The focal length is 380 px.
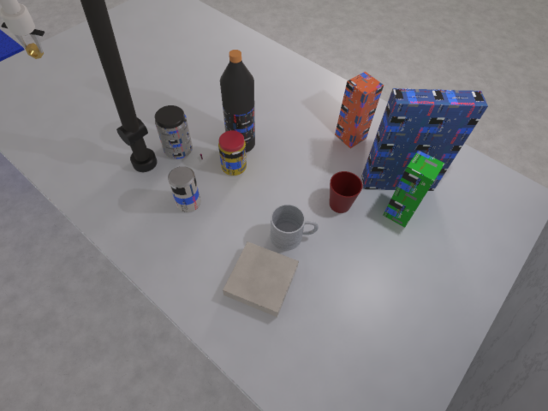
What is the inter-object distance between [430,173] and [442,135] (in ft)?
0.373

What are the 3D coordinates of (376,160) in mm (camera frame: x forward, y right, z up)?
(982, 263, 116)

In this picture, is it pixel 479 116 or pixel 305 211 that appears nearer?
pixel 479 116

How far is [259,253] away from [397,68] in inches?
78.67

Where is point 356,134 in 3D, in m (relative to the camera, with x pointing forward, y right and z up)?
(1.132, 0.245, 0.209)

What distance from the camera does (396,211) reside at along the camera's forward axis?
994 millimetres

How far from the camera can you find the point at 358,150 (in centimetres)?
117.0

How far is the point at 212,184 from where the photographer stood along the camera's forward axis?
1083 mm

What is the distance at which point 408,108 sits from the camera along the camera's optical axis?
32.87 inches

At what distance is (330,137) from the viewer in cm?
119.6

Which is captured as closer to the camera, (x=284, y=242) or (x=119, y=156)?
(x=284, y=242)

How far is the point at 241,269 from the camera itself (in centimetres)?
90.7

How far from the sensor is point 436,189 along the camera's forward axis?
1.095 m

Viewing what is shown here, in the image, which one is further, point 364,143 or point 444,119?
point 364,143

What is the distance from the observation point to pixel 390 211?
3.307ft

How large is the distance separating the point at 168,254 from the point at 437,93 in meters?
0.737

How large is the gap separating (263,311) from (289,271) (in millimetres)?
110
